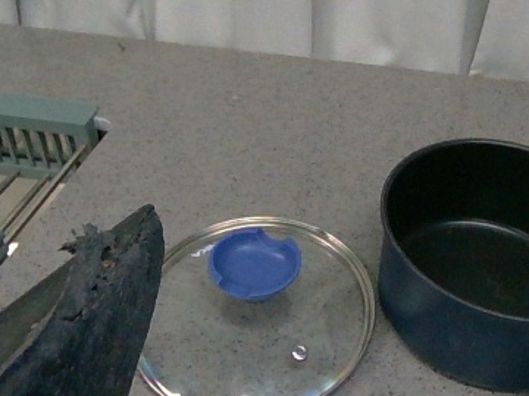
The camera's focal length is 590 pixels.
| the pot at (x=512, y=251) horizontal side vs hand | right |
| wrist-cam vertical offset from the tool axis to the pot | down: 26 cm |
